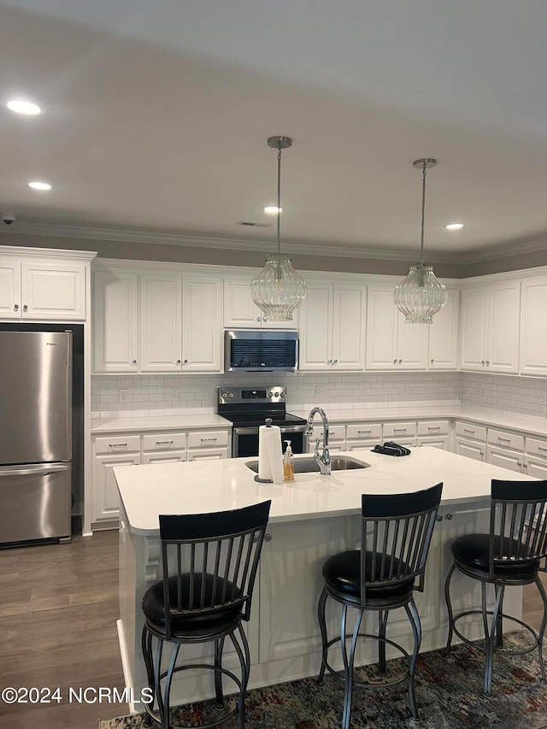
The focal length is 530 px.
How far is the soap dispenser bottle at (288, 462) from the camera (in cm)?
292.2
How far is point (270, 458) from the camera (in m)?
2.854
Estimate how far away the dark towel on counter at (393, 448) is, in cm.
362.7
